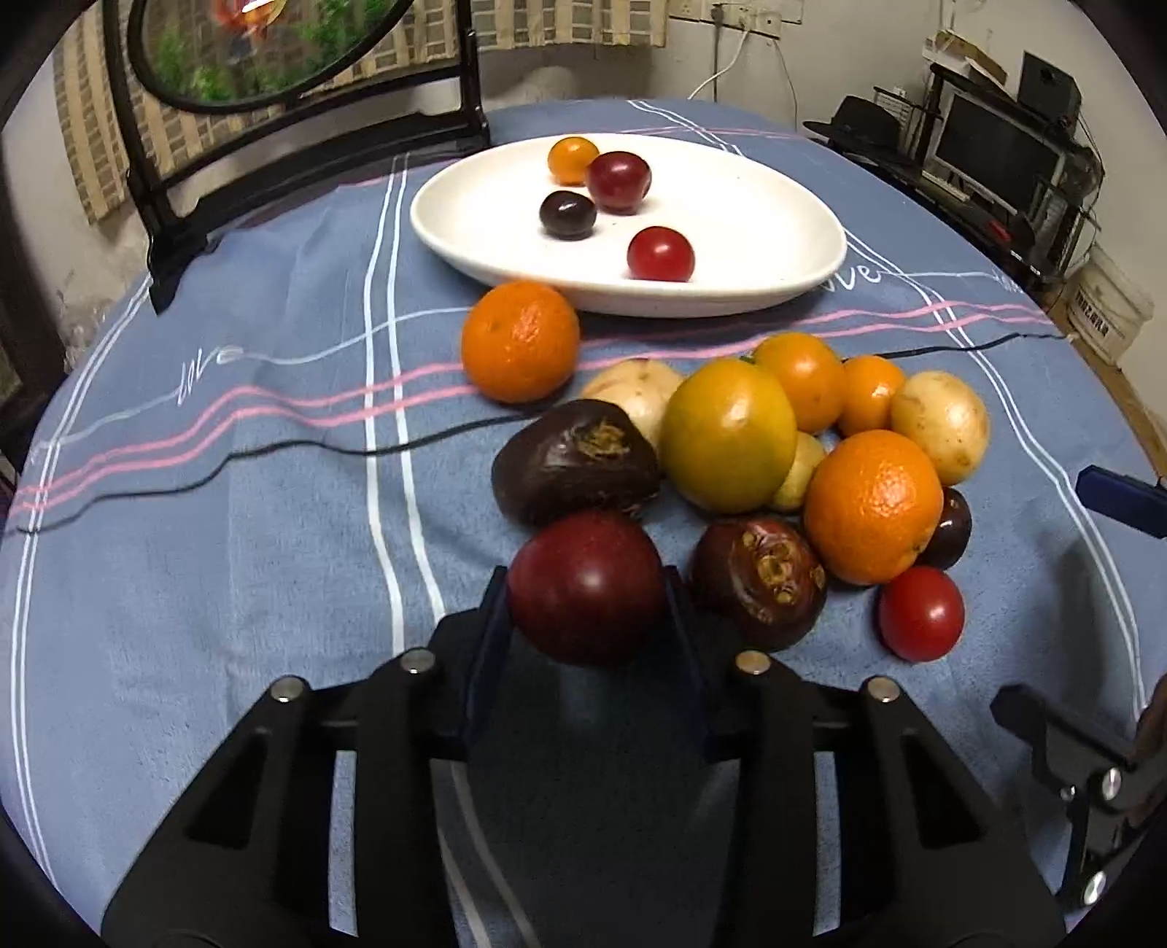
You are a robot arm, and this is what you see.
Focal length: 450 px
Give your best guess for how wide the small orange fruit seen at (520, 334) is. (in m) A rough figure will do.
0.04 meters

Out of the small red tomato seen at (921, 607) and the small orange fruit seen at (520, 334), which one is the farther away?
The small orange fruit

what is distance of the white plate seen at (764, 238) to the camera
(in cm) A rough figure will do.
24 centimeters

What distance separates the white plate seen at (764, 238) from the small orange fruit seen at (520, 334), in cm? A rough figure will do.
19 centimeters

